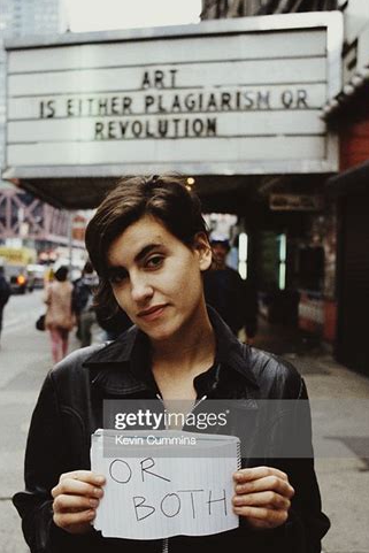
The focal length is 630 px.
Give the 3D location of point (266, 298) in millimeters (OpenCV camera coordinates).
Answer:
(2680, 722, 20984)

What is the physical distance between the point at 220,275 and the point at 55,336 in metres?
4.40

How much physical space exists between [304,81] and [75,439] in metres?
10.7

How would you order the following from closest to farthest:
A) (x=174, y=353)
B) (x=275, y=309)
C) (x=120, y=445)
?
(x=120, y=445) < (x=174, y=353) < (x=275, y=309)

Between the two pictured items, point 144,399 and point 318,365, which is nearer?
point 144,399

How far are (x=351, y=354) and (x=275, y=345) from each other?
291cm

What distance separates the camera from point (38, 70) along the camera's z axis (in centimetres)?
1200

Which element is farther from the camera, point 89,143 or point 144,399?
point 89,143

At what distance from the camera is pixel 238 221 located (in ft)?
85.1

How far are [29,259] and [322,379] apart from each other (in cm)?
4900

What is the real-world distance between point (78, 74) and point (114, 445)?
11353 millimetres

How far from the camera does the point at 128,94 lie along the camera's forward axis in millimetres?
11603

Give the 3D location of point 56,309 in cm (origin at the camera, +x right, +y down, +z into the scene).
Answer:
(-216, 57, 1067)

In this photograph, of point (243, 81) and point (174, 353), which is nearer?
point (174, 353)

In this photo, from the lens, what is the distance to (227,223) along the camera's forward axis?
118ft

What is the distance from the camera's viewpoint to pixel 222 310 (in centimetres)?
748

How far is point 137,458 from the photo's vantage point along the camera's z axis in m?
1.29

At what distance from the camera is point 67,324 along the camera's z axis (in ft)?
35.0

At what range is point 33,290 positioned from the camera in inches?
1810

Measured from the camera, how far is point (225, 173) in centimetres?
1129

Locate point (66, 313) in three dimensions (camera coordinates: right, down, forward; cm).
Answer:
(-201, 62, 1067)

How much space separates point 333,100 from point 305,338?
5861 millimetres

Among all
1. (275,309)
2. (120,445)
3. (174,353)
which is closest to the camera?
(120,445)
